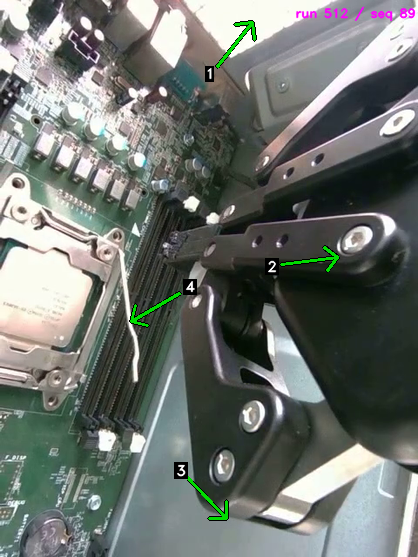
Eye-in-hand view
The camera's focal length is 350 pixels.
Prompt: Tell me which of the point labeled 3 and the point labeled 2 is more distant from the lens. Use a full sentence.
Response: Ranking the point labeled 3 and the point labeled 2 by depth, the farther comes out as the point labeled 3.

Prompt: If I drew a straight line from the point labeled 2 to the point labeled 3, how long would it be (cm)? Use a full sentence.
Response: A string stretched from the point labeled 2 to the point labeled 3 would measure 15.1 cm.

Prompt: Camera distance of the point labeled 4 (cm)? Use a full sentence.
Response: Relative to the camera, the point labeled 4 sits at a depth of 20.1 cm.

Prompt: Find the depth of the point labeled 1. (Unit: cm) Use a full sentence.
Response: Relative to the camera, the point labeled 1 sits at a depth of 17.5 cm.

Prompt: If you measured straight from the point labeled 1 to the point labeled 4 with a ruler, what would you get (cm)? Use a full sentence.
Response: Measured in 3D, the distance from the point labeled 1 to the point labeled 4 is 17.2 cm.

